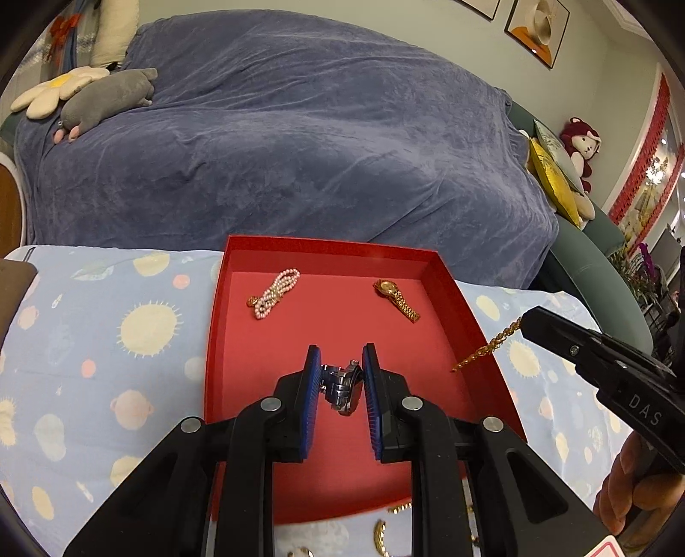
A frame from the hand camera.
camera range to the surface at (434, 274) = 31 cm
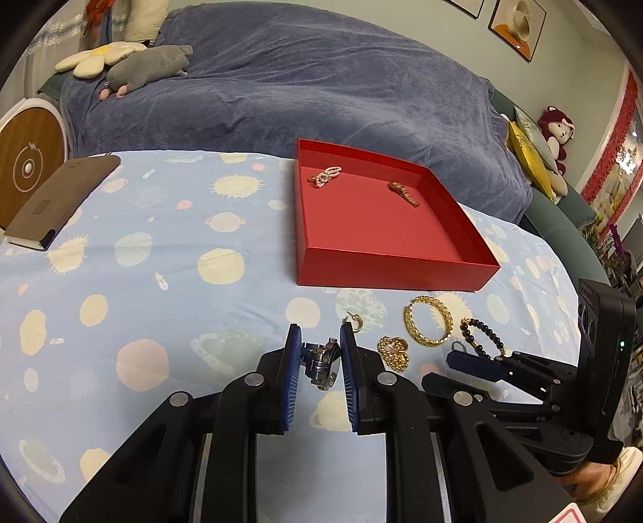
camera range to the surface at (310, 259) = 20 cm
